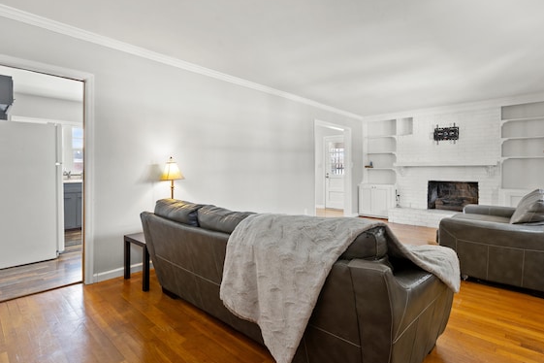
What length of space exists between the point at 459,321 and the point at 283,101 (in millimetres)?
4019

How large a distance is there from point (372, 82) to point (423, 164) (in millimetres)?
2707

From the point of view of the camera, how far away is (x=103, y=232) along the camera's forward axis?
314 centimetres

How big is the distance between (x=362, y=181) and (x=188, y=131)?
4.96m

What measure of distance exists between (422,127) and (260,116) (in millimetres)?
3882

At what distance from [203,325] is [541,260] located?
2972 millimetres

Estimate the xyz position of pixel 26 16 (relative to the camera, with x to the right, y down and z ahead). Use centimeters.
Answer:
(-212, -143, 259)

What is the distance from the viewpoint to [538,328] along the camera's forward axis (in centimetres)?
216

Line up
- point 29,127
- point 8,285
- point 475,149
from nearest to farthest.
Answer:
point 8,285 < point 29,127 < point 475,149

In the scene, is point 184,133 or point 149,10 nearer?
point 149,10

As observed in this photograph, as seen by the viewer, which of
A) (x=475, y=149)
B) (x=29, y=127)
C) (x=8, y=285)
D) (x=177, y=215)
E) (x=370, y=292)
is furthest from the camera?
(x=475, y=149)

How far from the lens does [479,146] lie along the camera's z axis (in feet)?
18.9

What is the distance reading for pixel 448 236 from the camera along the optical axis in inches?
123

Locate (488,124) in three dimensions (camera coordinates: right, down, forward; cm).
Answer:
(420, -111, 566)

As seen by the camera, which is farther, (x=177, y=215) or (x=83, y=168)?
(x=83, y=168)

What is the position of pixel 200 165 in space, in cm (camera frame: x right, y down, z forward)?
(-95, -22, 399)

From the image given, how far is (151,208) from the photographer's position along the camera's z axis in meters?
3.53

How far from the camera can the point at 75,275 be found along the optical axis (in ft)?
10.9

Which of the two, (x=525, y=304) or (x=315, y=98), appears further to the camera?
(x=315, y=98)

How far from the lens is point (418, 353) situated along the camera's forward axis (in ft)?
5.10

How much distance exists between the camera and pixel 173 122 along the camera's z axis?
3.67 meters

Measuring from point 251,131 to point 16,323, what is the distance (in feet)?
11.2

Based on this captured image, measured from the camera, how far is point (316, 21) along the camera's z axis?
2684mm
